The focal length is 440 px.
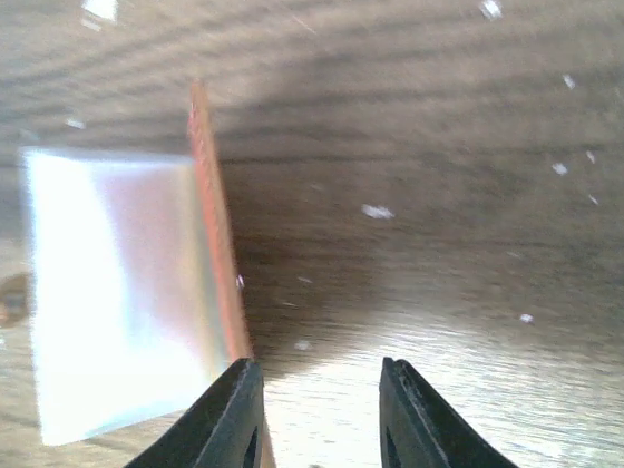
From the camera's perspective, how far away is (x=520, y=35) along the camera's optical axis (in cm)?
14.0

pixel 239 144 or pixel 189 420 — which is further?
pixel 239 144

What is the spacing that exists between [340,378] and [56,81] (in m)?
0.201

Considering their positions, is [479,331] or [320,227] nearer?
[479,331]

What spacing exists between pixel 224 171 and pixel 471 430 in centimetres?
14.6

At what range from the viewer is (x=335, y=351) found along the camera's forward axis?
16.8 centimetres

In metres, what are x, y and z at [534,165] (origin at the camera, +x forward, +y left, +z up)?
(0.140, -0.073, 0.022)

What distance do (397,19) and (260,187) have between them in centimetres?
8.1

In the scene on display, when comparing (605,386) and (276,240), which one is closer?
(605,386)

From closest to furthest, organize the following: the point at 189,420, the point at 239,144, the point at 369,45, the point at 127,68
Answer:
the point at 189,420 → the point at 369,45 → the point at 239,144 → the point at 127,68

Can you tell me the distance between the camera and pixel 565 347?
0.139 meters

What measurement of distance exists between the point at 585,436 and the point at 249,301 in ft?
0.417

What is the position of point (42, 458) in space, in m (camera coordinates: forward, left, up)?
(0.233, 0.144, -0.120)

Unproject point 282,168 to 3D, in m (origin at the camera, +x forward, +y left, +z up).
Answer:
(0.174, 0.012, 0.026)

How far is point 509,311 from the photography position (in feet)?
0.475

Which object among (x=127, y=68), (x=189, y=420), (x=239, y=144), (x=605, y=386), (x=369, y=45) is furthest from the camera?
(x=127, y=68)

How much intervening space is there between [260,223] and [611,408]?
5.37 inches

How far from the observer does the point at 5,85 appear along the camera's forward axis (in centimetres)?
23.4

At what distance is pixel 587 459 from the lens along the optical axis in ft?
0.452

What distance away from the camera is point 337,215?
166mm

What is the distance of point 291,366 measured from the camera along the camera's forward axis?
0.175m

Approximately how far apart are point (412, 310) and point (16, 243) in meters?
0.212

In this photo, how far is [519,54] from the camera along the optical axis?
5.54 inches
